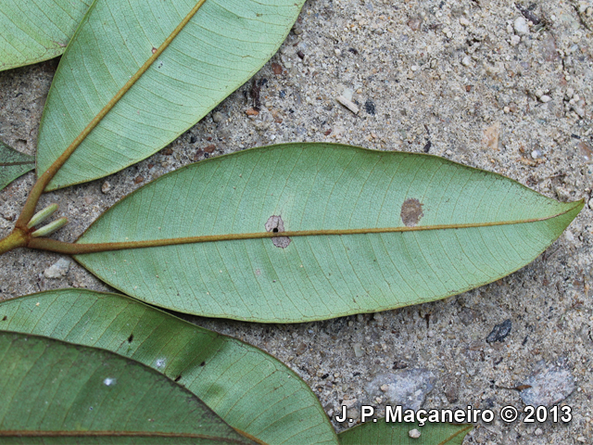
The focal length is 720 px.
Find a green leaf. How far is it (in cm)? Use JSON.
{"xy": [320, 233], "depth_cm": 15.1}
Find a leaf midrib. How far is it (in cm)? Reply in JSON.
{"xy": [246, 236], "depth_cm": 15.1}
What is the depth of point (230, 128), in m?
0.167
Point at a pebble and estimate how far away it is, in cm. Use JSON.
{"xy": [403, 387], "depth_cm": 16.5}
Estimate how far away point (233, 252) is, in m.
0.151
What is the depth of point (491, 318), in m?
0.169
